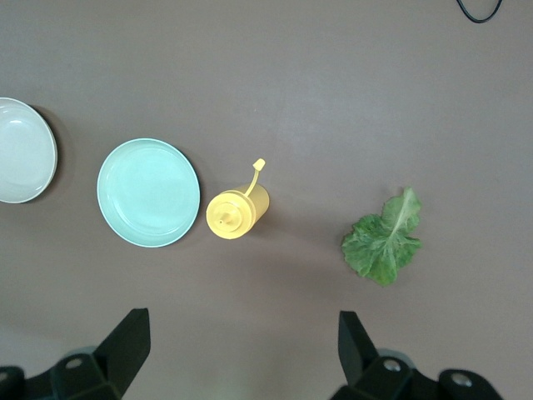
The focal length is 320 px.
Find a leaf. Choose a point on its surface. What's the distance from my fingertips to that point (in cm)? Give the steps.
Where the fingertips would meet: at (247, 318), depth ≈ 16.4 cm
Leaf: at (378, 247), depth ≈ 54.3 cm
Ahead = object depth - fingertip depth = 54.3 - 16.4 = 37.9 cm
Right of the fingertips ≈ 19.6 cm
Down from the fingertips ≈ 1.9 cm
Distance = sqrt(ahead^2 + right^2 + down^2) = sqrt(37.9^2 + 19.6^2 + 1.9^2) = 42.7 cm
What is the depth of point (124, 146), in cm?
57.6
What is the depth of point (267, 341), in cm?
60.9
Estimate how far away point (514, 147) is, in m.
0.509
